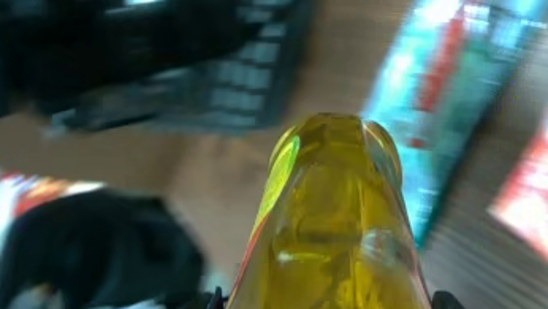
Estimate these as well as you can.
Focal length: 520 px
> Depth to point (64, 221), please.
Roughly 160.2 centimetres.
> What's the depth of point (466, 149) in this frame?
About 43.6 centimetres.
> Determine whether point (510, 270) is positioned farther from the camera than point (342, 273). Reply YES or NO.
YES.
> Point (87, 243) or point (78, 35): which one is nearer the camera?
Point (78, 35), I think.
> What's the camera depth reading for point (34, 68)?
Its depth is about 35.5 centimetres.
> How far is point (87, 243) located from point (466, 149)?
They're about 144.8 centimetres apart.
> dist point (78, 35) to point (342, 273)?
Estimated: 33.0 centimetres.
